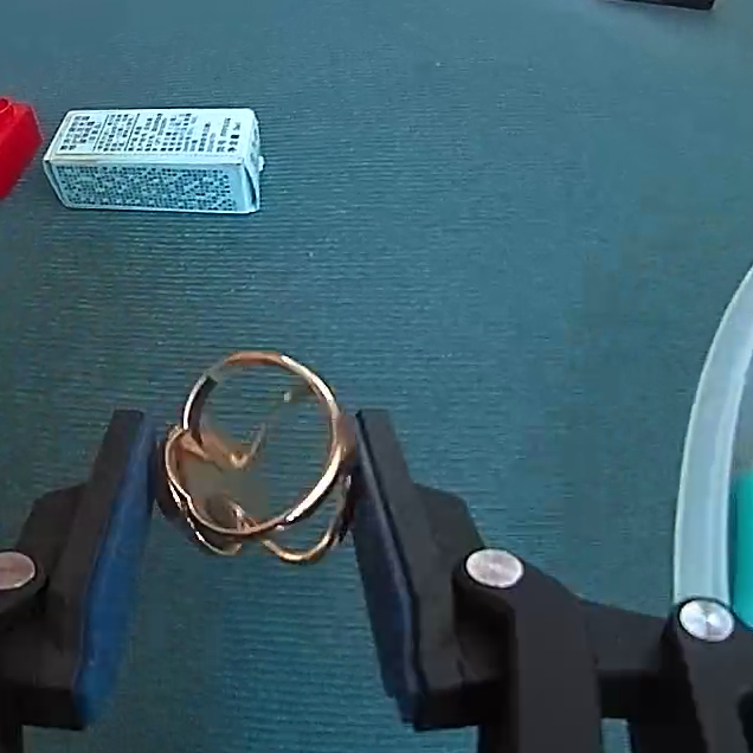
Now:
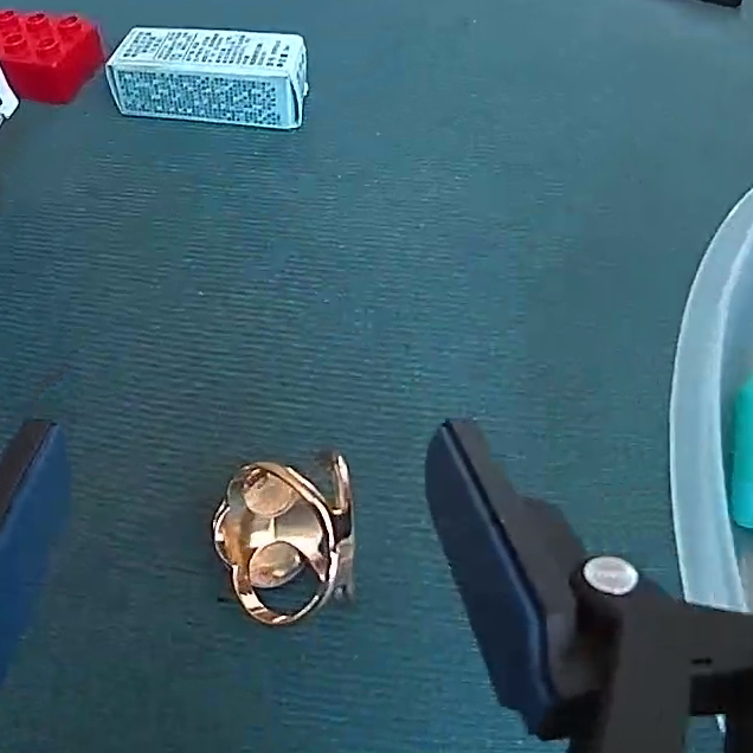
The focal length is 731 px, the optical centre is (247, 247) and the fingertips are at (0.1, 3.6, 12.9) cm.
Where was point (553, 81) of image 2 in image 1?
[525, 124]
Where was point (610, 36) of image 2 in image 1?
[581, 62]
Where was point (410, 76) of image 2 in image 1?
[372, 132]
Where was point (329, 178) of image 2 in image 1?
[296, 267]
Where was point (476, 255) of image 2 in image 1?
[458, 349]
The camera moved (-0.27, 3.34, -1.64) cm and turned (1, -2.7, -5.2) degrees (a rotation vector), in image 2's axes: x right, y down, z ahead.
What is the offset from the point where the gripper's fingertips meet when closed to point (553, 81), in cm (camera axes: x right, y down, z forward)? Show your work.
In image 1: (525, 124)
Lens distortion: too large to triangulate
Estimated depth ≈ 25.5 cm
Right of the camera ≈ 11.6 cm
Down from the camera ≈ -6.3 cm
From the fingertips = (right, down, depth) − fingertips = (11.6, -6.3, 25.5) − (0.1, 3.6, 12.9) = (11.5, -9.9, 12.6) cm
Would the fingertips close on that exact spot? no
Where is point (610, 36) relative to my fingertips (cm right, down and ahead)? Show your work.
In image 1: (581, 62)
Lens distortion: too large to triangulate
Estimated depth ≈ 27.8 cm
Right of the camera ≈ 15.7 cm
Down from the camera ≈ -9.1 cm
From the fingertips = (right, down, depth) − fingertips = (15.7, -9.1, 27.8) − (0.1, 3.6, 12.9) = (15.6, -12.7, 14.9) cm
Would the fingertips close on that exact spot? no
